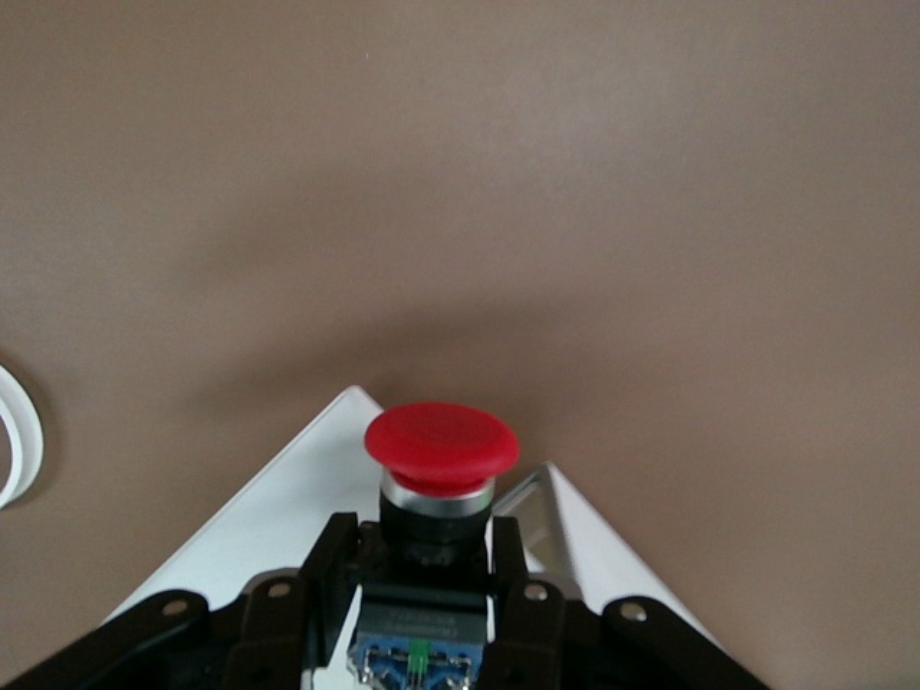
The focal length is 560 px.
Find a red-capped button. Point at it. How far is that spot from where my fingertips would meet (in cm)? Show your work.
Where the fingertips would meet: pixel (426, 549), depth ≈ 16.4 cm
Red-capped button: pixel (442, 449), depth ≈ 13.4 cm
Forward = object depth - fingertip depth = 13.4 - 16.4 = -3.0 cm
Right of the fingertips ≈ 0.6 cm
Down from the fingertips ≈ -3.5 cm
Distance = √(forward² + right² + down²) = √((-3.0)² + 0.6² + (-3.5)²) = 4.6 cm
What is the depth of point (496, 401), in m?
0.45
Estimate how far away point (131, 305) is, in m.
0.45
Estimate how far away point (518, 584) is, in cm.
12.0
